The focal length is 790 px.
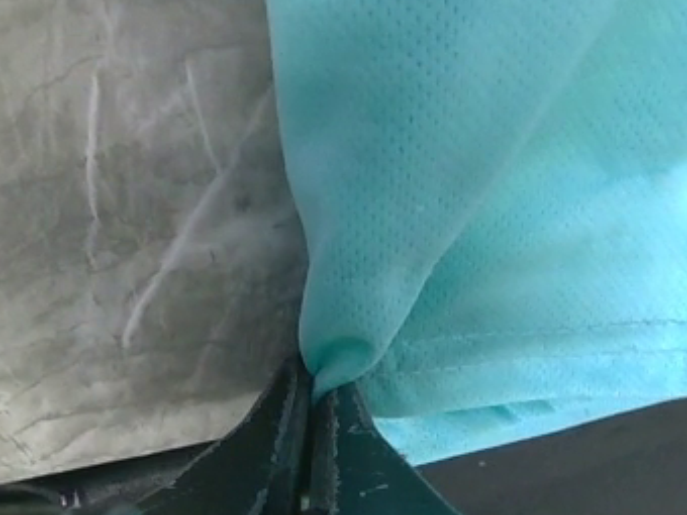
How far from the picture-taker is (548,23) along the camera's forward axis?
0.394 ft

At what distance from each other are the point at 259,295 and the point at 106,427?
40mm

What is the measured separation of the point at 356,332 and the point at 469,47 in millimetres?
51

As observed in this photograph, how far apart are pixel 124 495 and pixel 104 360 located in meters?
0.037

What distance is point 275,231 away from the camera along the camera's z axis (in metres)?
0.133

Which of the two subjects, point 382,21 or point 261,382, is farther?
point 261,382

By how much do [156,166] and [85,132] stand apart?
0.037ft

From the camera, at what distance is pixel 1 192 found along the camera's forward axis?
0.115m

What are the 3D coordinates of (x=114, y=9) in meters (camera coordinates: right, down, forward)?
(-0.030, -0.032, 0.105)

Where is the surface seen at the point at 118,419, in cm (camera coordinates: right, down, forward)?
(-4.2, 3.0, 14.7)

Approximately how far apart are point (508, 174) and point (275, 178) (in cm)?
4.1

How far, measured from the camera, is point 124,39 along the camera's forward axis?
107mm

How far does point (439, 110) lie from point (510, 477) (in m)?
0.107

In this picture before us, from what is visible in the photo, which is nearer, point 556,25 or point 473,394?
point 556,25

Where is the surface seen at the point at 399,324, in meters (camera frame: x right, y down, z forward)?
(0.010, 0.012, 0.142)

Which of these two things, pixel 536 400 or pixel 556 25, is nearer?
pixel 556 25

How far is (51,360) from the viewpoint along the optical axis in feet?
0.444

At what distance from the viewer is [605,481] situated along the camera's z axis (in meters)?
0.205

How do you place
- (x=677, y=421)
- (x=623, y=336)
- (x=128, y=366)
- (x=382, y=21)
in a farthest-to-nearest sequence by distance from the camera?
1. (x=677, y=421)
2. (x=623, y=336)
3. (x=128, y=366)
4. (x=382, y=21)

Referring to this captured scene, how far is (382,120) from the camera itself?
0.121 metres

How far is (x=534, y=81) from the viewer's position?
0.125m

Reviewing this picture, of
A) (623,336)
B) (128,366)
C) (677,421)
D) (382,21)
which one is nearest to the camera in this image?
(382,21)

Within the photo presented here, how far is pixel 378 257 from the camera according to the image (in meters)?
0.132
